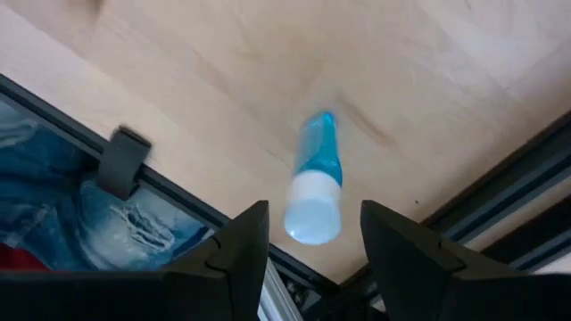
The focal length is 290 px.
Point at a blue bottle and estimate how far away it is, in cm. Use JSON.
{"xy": [312, 218], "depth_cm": 11.2}
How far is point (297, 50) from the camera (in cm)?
16.7
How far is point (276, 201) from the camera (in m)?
0.220
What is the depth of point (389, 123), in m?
0.181
